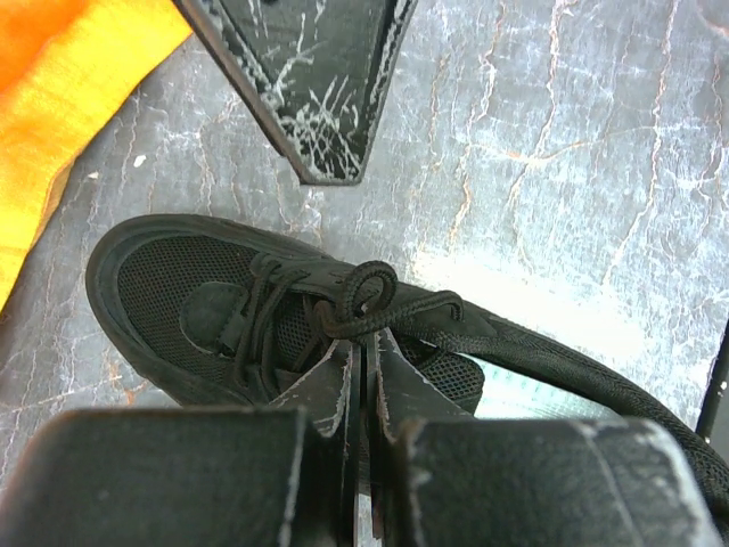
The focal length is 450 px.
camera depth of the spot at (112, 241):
193 mm
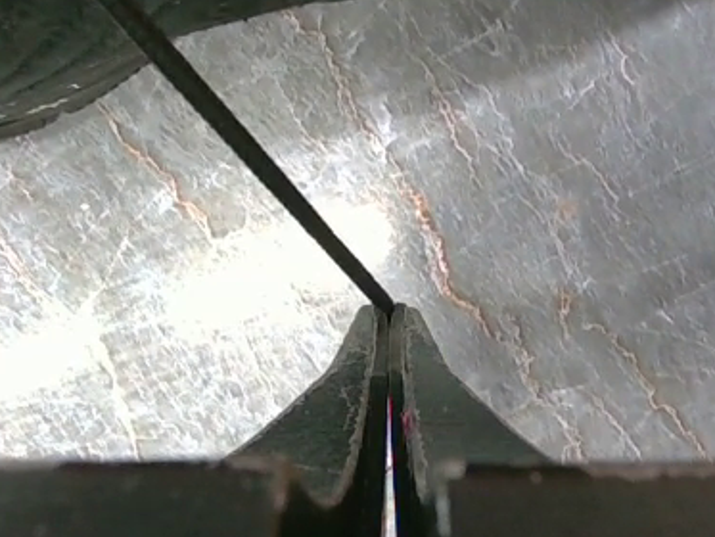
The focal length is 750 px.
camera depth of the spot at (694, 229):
162 mm
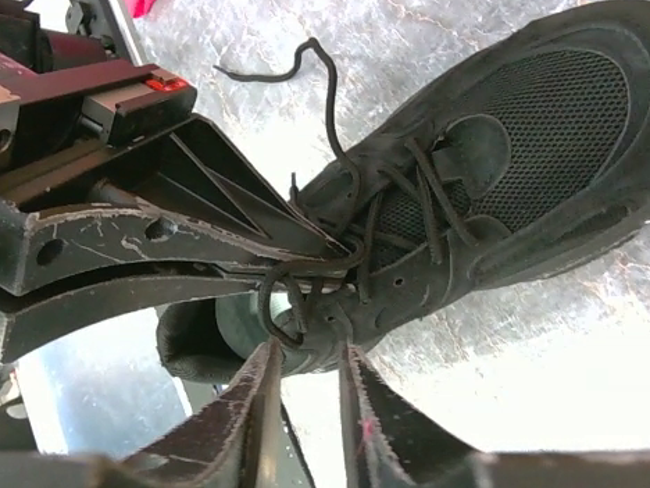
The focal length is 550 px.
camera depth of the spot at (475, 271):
202 mm
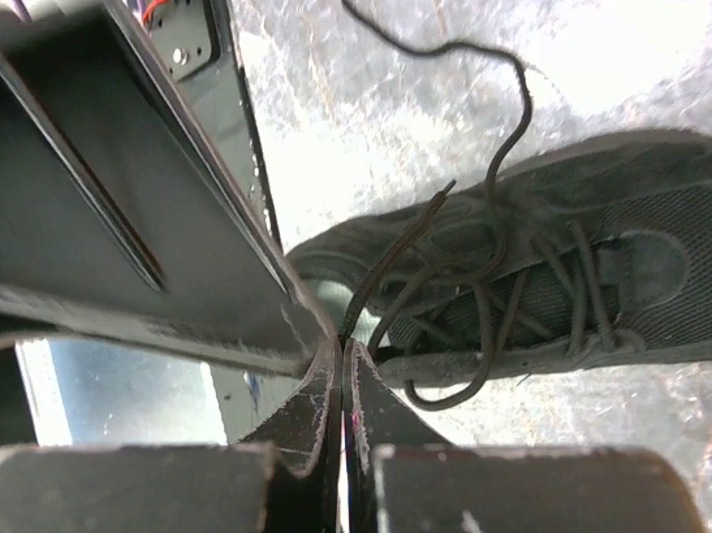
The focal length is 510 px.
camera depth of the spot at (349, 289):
235 mm
